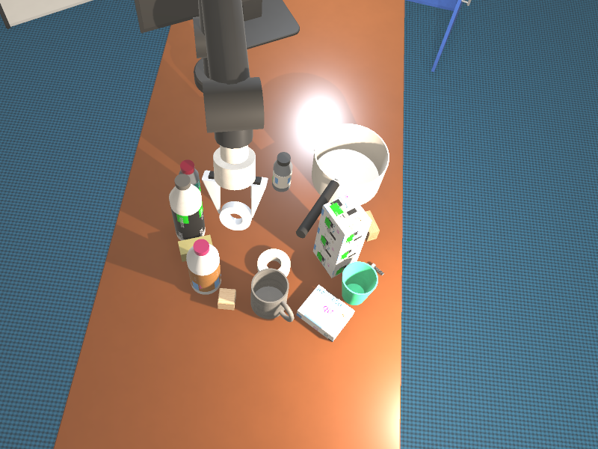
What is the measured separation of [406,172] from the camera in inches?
98.07

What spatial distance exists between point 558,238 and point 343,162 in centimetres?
131.9

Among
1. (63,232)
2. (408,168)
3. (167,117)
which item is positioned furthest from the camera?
(408,168)

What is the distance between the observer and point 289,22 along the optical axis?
167.1 centimetres

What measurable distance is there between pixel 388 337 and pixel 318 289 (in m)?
0.177

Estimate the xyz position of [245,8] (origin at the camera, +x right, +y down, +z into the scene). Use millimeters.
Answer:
(-143, -576, 1623)

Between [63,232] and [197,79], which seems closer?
[197,79]

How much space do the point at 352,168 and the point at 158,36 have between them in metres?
1.665

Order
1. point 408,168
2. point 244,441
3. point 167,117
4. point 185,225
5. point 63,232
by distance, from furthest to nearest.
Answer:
point 408,168 → point 63,232 → point 167,117 → point 185,225 → point 244,441

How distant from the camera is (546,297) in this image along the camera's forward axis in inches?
89.15

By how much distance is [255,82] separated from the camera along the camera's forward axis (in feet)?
3.451

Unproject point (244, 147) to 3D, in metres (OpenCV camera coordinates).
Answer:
(-0.100, -0.143, 1.127)

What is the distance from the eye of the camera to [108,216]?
7.501ft

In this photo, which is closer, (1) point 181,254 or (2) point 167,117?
(1) point 181,254

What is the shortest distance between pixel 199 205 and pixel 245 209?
96 mm

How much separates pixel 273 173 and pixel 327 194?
146 mm

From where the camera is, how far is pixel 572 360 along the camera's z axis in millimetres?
2152

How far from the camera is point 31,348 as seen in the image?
6.642 ft

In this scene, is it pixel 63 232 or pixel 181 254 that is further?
pixel 63 232

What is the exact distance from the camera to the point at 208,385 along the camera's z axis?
1185 millimetres

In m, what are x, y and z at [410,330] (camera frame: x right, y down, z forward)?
(0.397, 0.376, 2.159)

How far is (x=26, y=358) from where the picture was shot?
200.7cm

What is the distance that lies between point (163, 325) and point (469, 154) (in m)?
1.730
